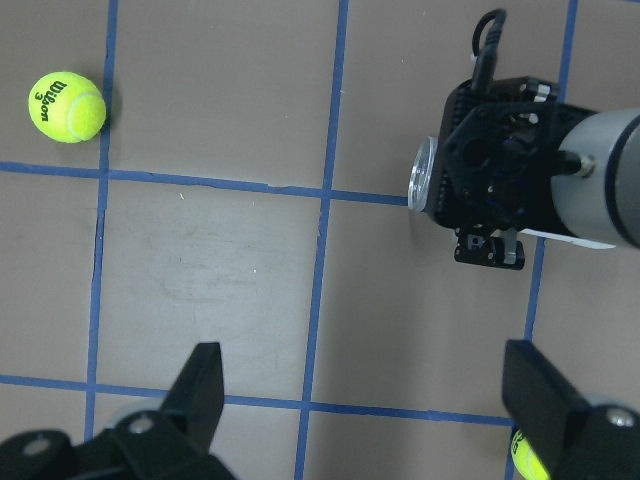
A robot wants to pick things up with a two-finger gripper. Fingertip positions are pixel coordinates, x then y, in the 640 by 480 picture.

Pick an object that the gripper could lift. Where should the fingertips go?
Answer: [[58, 151], [84, 65]]

